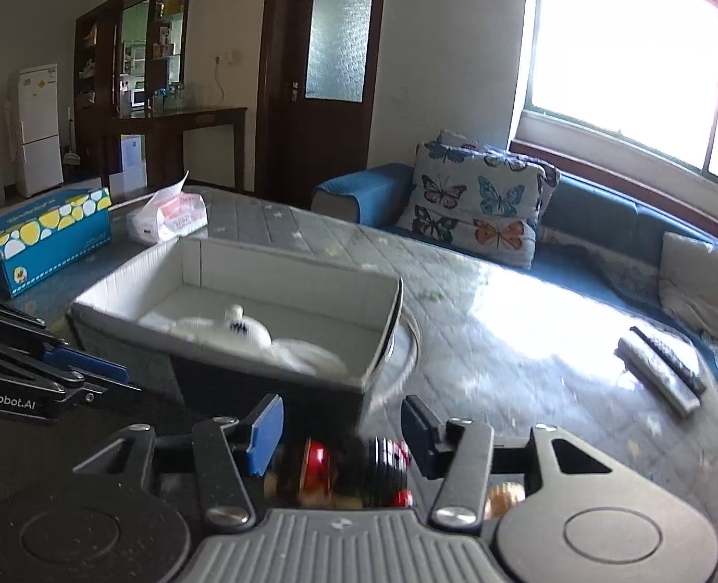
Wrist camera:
Between the point at (412, 138) and the tissue pack seen at (166, 214), the one closer to the camera is the tissue pack seen at (166, 214).
Relative to the camera, the point at (627, 381) sits at a depth of 40 cm.
In camera coordinates, the point at (558, 88) has a depth of 216 cm.
